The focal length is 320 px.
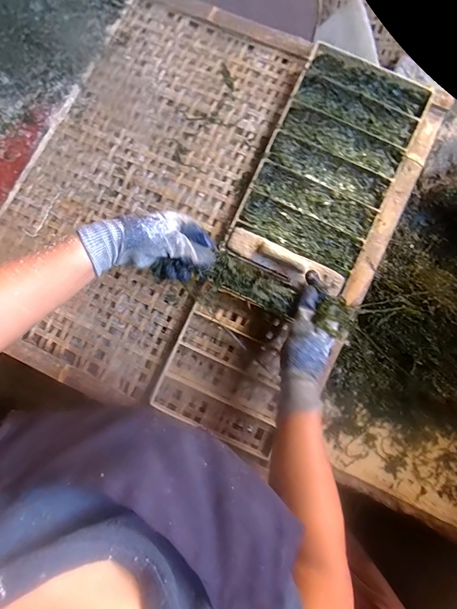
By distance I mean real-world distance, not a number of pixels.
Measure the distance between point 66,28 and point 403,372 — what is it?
36.51 inches

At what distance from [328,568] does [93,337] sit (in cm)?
50.6

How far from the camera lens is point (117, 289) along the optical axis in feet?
1.965

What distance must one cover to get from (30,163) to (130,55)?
29.8cm

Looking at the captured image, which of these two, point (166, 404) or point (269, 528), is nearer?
point (269, 528)

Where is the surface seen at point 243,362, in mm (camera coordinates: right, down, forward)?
(28, 106, 584)

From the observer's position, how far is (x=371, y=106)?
58.7 centimetres

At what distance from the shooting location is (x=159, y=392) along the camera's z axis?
0.597 m

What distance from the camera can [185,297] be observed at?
58.6cm

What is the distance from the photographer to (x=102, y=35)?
24.86 inches

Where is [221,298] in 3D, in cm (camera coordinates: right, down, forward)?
(-1.2, -1.0, 58.4)

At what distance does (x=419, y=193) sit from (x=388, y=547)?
2.778ft

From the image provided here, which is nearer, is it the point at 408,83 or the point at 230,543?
the point at 230,543

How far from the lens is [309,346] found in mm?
442

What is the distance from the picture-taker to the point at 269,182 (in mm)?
574

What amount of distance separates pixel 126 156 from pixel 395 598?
1.010m

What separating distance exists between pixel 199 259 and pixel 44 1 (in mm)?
560

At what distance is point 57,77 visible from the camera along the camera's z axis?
0.626 metres

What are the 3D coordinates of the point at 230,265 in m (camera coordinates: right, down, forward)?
(0.003, -0.058, 0.476)

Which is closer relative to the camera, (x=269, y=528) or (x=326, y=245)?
(x=269, y=528)

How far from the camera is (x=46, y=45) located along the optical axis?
1.963 feet

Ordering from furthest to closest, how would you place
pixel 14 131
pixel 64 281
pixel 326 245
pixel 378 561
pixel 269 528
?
pixel 378 561 → pixel 14 131 → pixel 326 245 → pixel 64 281 → pixel 269 528

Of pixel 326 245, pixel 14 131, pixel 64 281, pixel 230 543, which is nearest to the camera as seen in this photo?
pixel 230 543
